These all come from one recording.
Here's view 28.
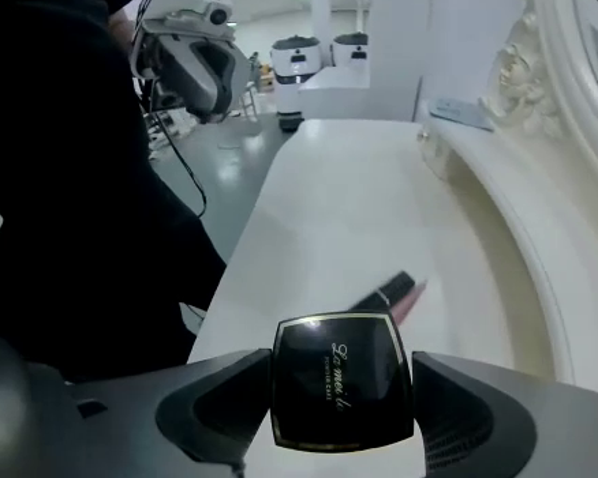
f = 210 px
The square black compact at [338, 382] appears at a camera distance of 8.8 centimetres.
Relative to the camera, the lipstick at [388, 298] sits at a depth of 17.3 centimetres.
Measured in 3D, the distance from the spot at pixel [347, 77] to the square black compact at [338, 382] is 142.2 centimetres.
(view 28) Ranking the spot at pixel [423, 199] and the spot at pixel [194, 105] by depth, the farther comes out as the spot at pixel [423, 199].
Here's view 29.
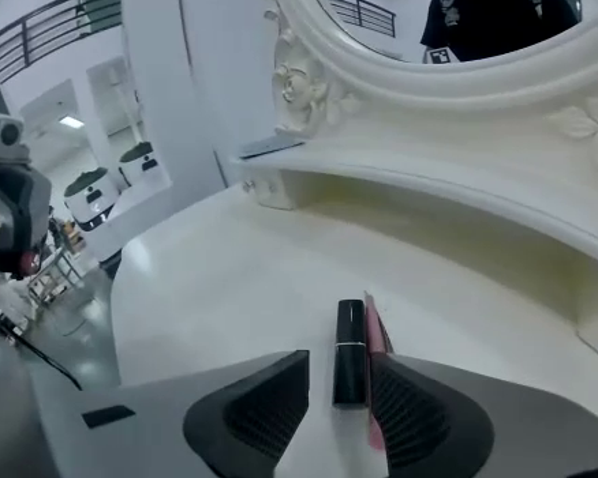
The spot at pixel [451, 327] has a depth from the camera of 12.0 centimetres.
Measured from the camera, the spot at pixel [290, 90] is 32.5 centimetres away.
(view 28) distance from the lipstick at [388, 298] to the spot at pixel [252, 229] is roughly 19.9 centimetres
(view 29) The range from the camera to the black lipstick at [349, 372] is 10.7 centimetres.
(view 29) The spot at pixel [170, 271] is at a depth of 28.2 centimetres.
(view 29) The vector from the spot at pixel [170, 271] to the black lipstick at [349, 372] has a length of 27.7 centimetres.
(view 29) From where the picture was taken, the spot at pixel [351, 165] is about 18.9 centimetres away.
